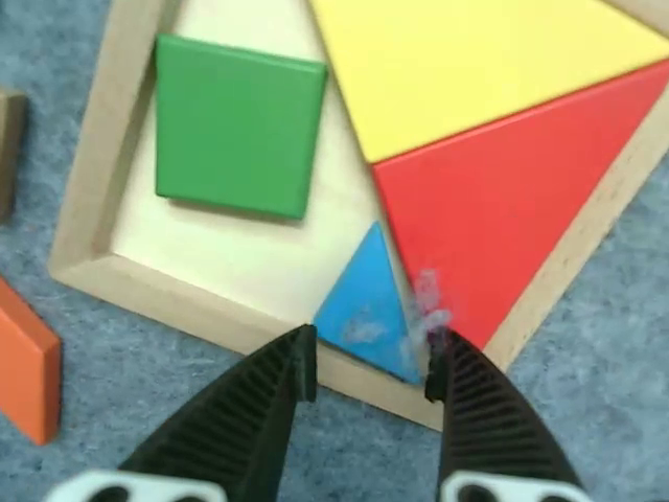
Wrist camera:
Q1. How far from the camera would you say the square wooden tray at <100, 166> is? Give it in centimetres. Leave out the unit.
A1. 10.9

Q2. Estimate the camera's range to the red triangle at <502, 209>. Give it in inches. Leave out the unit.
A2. 4.4

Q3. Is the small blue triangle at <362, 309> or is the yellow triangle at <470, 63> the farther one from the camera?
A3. small blue triangle

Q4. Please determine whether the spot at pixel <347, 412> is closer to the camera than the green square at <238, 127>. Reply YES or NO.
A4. NO

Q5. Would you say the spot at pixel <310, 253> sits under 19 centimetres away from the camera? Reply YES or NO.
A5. YES

